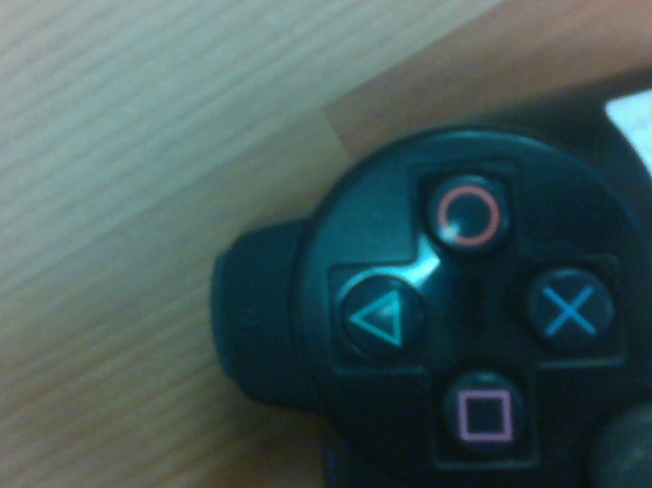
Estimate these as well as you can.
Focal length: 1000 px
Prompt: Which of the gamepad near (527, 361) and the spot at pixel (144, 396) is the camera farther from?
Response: The spot at pixel (144, 396) is further away.

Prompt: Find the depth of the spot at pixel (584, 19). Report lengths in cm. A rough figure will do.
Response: I'd say 18 cm.

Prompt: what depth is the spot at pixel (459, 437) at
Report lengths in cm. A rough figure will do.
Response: The spot at pixel (459, 437) sits about 13 cm away.

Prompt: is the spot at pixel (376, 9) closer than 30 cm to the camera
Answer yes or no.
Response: yes

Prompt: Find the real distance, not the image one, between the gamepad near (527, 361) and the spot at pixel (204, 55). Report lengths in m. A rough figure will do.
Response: I'd say 0.08 m.

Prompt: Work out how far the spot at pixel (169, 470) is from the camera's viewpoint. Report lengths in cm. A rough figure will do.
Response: Its depth is about 18 cm.

